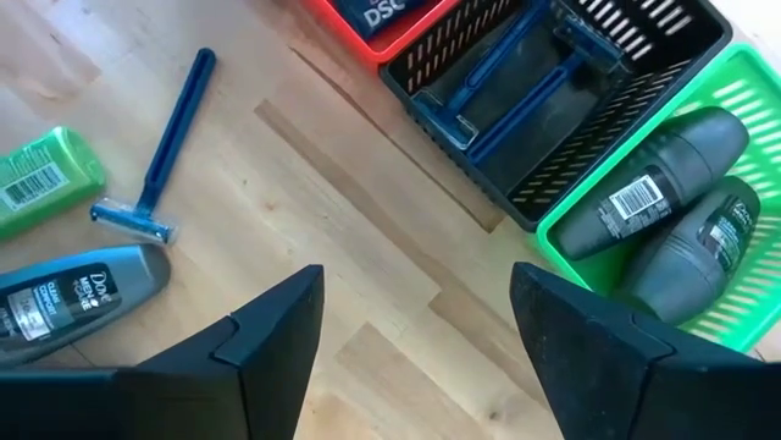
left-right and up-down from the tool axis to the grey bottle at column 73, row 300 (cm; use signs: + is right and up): [-16.7, -5.1]
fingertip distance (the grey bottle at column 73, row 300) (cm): 18.9
